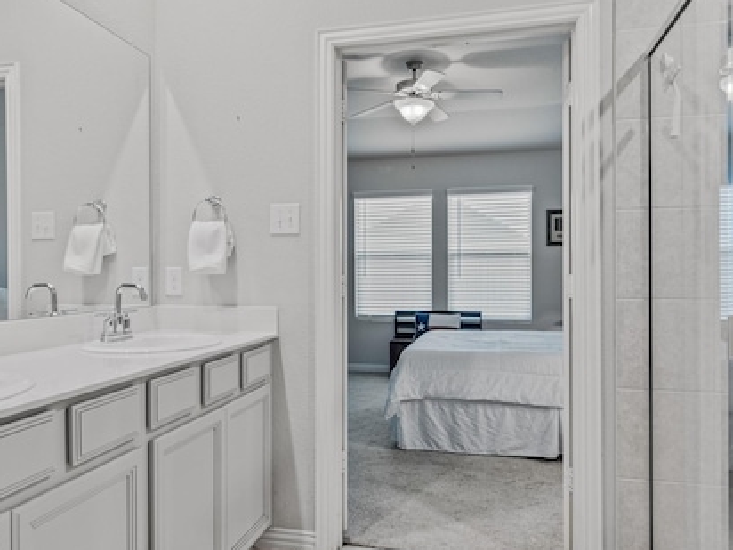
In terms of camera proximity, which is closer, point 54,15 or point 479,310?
point 54,15

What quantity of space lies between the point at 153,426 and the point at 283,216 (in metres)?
1.08

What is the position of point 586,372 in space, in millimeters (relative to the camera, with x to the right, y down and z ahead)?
(754, 339, 2214)

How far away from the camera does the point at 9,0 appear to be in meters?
1.82

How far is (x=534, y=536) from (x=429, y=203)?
4.79 metres

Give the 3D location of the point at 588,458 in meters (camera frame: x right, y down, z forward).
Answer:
(0.76, 0.63, 2.21)

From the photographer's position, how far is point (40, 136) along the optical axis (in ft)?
6.43

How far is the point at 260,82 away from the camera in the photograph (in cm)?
246

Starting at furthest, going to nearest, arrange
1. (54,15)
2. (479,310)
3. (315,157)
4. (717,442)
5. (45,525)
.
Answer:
(479,310)
(315,157)
(54,15)
(717,442)
(45,525)

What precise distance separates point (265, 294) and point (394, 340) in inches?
170

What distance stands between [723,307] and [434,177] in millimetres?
5630

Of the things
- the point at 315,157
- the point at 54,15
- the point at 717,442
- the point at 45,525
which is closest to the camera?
the point at 45,525

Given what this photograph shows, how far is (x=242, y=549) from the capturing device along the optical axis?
82.9 inches

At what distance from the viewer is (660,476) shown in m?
2.05

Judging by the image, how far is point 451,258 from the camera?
697 cm

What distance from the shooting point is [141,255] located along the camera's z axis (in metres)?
2.45

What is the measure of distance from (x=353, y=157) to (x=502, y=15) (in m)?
4.92

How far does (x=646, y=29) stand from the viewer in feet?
7.14

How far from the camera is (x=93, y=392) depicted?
1.34m

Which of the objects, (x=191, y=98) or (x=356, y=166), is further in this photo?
(x=356, y=166)

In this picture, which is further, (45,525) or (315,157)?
(315,157)

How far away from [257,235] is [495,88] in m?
2.91

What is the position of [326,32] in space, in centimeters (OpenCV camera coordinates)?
(-16, -92, 240)
